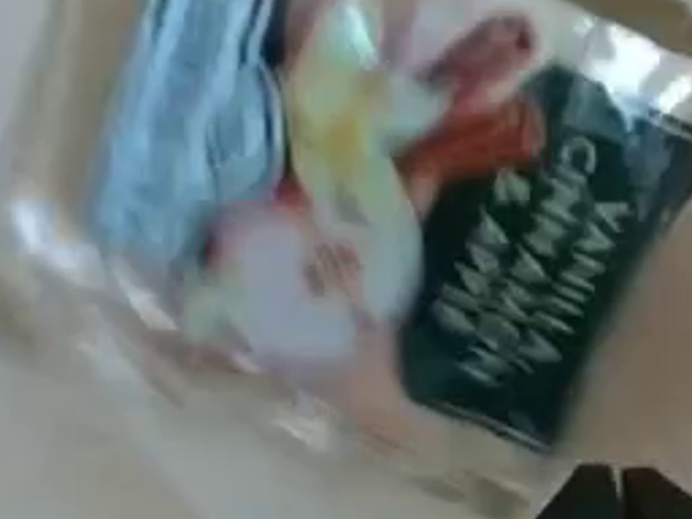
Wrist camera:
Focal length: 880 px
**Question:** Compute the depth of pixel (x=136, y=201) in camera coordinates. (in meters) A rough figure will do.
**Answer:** 0.11 meters

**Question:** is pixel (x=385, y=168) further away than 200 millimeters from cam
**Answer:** no

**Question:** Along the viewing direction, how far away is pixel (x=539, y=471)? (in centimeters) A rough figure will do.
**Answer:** 11 centimeters

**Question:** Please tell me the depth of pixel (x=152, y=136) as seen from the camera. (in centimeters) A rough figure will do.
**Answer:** 11 centimeters

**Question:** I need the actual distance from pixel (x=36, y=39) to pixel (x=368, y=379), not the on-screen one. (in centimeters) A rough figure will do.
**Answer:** 5 centimeters

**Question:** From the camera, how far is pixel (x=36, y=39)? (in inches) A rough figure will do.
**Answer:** 4 inches

